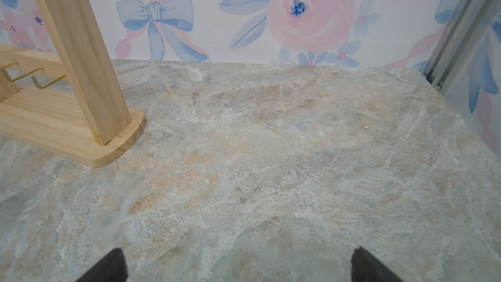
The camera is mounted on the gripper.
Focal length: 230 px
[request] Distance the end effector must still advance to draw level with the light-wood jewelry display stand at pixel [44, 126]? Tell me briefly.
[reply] I'd say 0.202 metres.
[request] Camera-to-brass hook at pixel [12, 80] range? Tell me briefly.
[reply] 0.342 metres or so.
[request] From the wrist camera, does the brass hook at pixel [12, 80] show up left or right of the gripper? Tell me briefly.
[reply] From what I can see, left.
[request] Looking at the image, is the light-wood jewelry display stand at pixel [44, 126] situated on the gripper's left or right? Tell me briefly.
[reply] Left, no doubt.
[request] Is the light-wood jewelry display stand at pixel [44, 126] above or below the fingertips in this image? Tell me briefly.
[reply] The light-wood jewelry display stand at pixel [44, 126] appears above the fingertips in the image.
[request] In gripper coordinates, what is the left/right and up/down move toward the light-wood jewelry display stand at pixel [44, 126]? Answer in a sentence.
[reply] It's 0.255 metres left and 0.042 metres down in the gripper's frame.
